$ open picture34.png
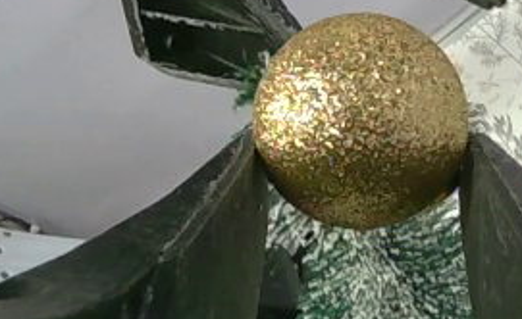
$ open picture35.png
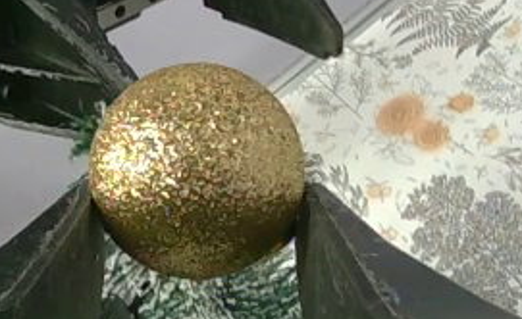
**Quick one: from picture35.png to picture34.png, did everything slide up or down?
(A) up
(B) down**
(A) up

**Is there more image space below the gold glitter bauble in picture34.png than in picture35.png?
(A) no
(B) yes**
(B) yes

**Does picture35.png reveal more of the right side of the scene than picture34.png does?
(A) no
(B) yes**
(B) yes

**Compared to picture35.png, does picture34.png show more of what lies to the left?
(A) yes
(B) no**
(A) yes

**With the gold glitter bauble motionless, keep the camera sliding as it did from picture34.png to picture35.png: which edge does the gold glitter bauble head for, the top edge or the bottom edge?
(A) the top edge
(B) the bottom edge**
(B) the bottom edge

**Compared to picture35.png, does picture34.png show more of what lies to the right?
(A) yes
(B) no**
(B) no

